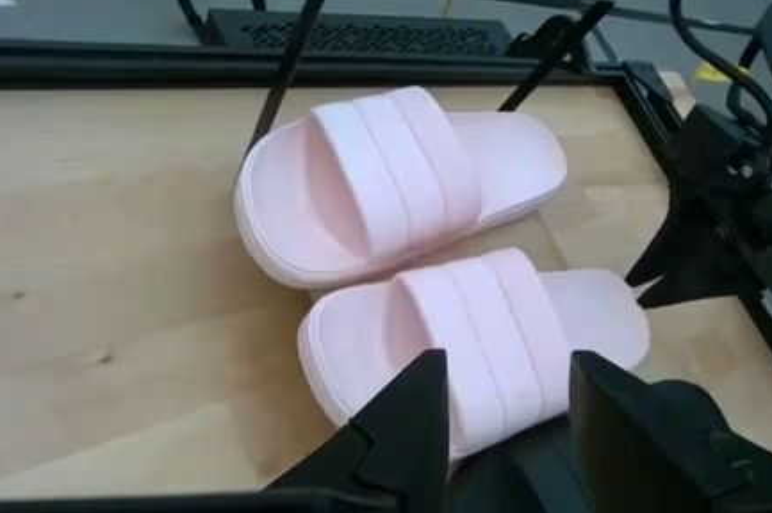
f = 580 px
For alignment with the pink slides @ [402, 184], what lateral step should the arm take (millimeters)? 40 millimeters left
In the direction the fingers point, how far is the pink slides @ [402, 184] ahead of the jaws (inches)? 8 inches
